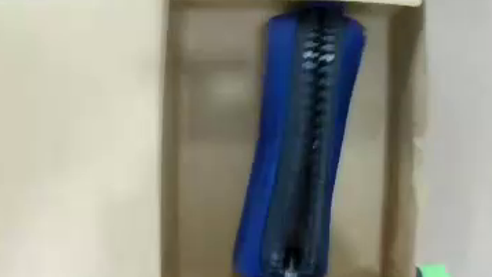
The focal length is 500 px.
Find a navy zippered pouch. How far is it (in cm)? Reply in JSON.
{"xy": [305, 156], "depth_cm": 32.2}
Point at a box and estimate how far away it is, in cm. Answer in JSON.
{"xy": [36, 142], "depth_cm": 32.9}
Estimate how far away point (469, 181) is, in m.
0.429
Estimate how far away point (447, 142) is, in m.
0.426
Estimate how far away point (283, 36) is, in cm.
33.2
